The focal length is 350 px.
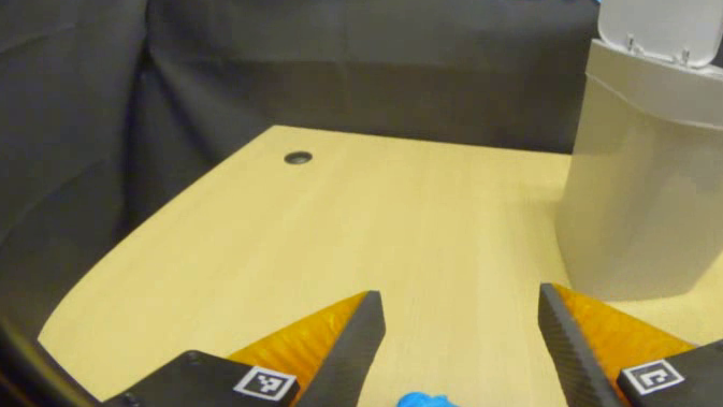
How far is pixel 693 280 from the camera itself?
0.921ft

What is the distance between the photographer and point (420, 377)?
0.305 metres

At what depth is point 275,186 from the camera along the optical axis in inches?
24.79

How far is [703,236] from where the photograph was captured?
0.235 meters

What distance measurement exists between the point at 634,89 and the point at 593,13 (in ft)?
1.623

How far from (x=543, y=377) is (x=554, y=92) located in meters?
0.656

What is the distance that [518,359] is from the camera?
0.303m

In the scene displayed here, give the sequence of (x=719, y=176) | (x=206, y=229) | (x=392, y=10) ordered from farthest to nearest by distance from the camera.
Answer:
(x=392, y=10), (x=206, y=229), (x=719, y=176)

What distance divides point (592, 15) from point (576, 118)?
0.280 metres

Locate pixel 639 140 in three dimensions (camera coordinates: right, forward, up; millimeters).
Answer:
(237, 219, 53)

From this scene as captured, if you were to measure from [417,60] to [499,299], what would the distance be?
1.911 feet

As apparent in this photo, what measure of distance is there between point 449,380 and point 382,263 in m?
0.200

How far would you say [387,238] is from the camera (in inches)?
19.49

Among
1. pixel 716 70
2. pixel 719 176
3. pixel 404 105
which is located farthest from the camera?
pixel 404 105

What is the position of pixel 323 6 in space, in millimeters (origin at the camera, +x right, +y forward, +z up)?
(-115, 663, 491)

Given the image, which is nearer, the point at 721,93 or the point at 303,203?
the point at 721,93

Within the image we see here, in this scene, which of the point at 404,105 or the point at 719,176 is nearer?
the point at 719,176

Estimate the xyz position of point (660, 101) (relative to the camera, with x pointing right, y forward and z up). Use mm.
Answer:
(237, 186, 85)

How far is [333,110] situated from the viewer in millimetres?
839

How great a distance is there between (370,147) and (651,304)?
2.112ft

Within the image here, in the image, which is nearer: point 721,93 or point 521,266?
point 721,93

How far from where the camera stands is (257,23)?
0.736 m

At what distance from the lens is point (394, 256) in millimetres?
464
